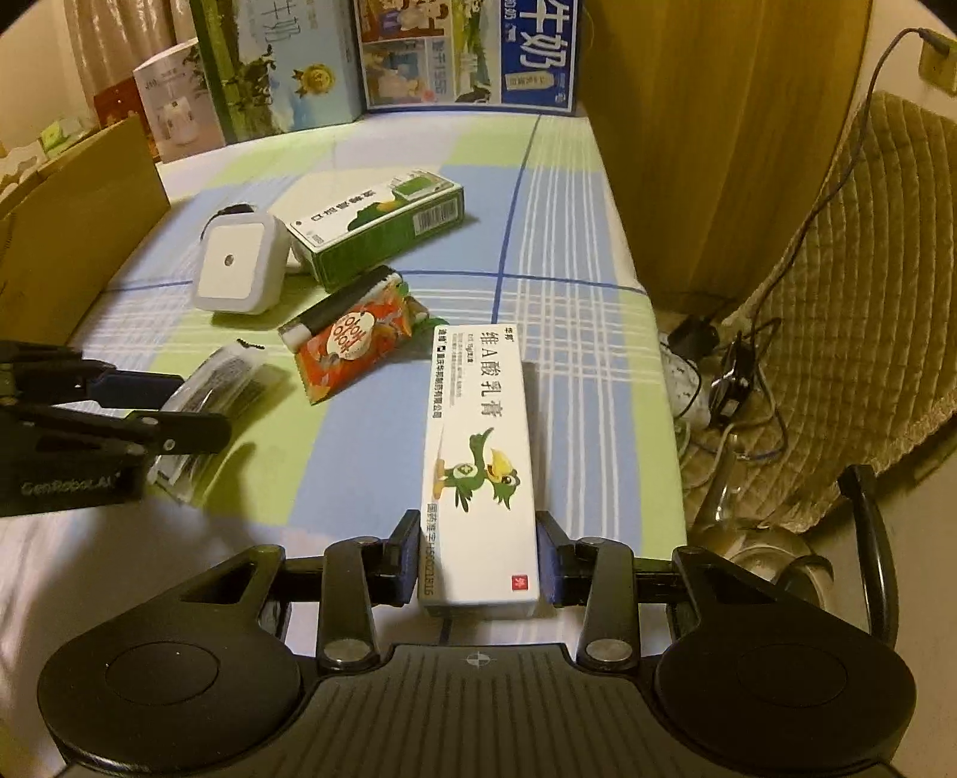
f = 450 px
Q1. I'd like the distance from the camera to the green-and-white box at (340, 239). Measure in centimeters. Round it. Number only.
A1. 25

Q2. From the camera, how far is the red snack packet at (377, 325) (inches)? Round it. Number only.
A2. 9

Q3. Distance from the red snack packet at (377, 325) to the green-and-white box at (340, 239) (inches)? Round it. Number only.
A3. 3

